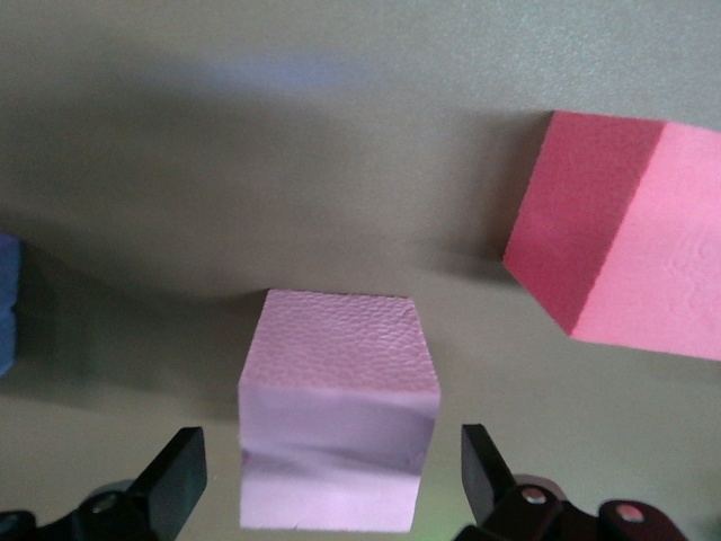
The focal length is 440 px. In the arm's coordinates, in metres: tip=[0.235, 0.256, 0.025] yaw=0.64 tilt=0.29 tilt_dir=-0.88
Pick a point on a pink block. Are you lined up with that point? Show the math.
Pink block: at (336, 451)
Spot straight below the gripper: (334, 431)
Gap right in the image ≈ 0.003 m
Gap up in the image ≈ 0.022 m (as if seen from straight overhead; perspective puts the point's pixel below the landing spot)
Image right, in the arm's axes = (cos(yaw), sin(yaw)) = (cos(0.64), sin(0.64)) = (0.802, 0.597)
Image up, in the arm's axes = (-sin(yaw), cos(yaw)) = (-0.597, 0.802)
Move = gap right × image right + gap up × image up = 0.003 × (0.802, 0.597) + 0.022 × (-0.597, 0.802) = (-0.011, 0.019) m
New position = tip + move = (0.235, 0.256) + (-0.011, 0.019) = (0.224, 0.275) m
Distance to move = √((-0.011)² + 0.019²) = 0.022 m
Lined up (within 0.02 m)? 0.022 ≥ 0.02, so no
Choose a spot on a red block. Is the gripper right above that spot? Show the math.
Red block: at (621, 260)
Spot straight below the gripper: (334, 431)
Gap right in the image ≈ 0.076 m
Gap up in the image ≈ 0.078 m
Image right, in the arm's axes = (cos(yaw), sin(yaw)) = (cos(0.64), sin(0.64)) = (0.802, 0.597)
Image up, in the arm's axes = (-sin(yaw), cos(yaw)) = (-0.597, 0.802)
Move = gap right × image right + gap up × image up = 0.076 × (0.802, 0.597) + 0.078 × (-0.597, 0.802) = (0.014, 0.108) m
New position = tip + move = (0.235, 0.256) + (0.014, 0.108) = (0.249, 0.364) m
Distance to move = √(0.014² + 0.108²) = 0.109 m
Lined up (within 0.02 m)? 0.109 ≥ 0.02, so no
